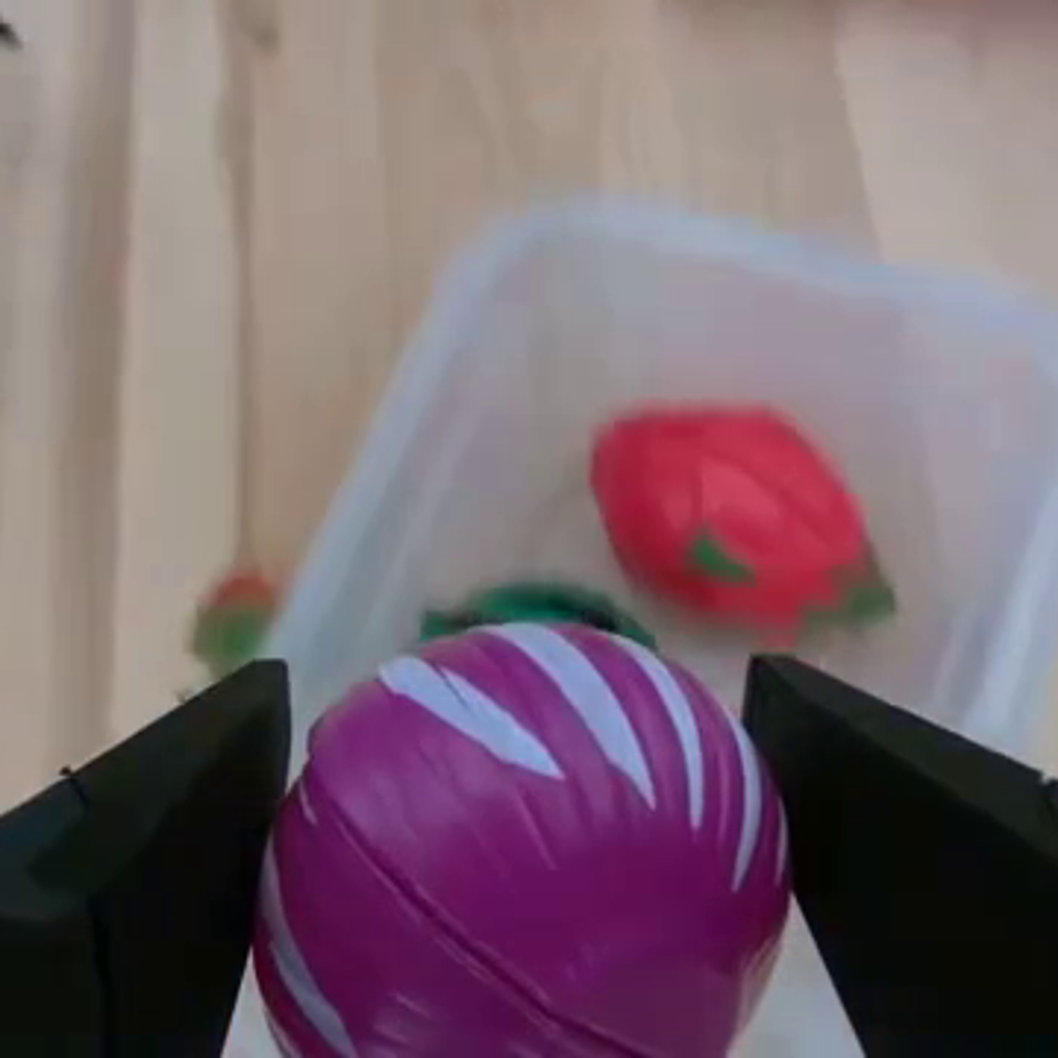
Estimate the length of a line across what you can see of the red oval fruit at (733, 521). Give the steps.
Actual size ~ 5.2 cm
Opposite edges: (617, 559), (846, 486)
Size in pixels = sqrt((846 - 617)**2 + (559 - 486)**2) = 240 px
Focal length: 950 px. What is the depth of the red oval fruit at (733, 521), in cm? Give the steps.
Distance from the camera = focal length * actual size / size in pixels = 950 * 5.2 / 240 = 20.6 cm
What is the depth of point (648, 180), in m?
0.285
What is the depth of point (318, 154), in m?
0.321
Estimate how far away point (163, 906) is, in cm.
6.8
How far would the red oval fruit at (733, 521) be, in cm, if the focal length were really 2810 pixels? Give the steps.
Distance from the camera = focal length * actual size / size in pixels = 2810 * 5.2 / 240 = 60.9 cm
